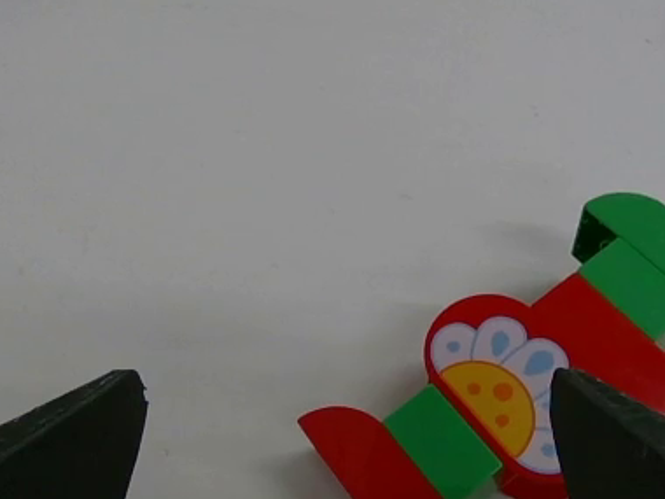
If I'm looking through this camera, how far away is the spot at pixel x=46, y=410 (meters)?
0.119 m.
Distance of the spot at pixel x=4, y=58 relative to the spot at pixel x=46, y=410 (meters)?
0.284 m.
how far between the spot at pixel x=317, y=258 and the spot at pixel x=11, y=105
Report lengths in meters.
0.169 m.
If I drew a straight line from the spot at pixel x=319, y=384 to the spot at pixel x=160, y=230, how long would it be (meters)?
0.095 m.
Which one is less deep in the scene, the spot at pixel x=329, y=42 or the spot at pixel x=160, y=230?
The spot at pixel x=160, y=230.
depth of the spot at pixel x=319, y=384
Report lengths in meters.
0.238 m.
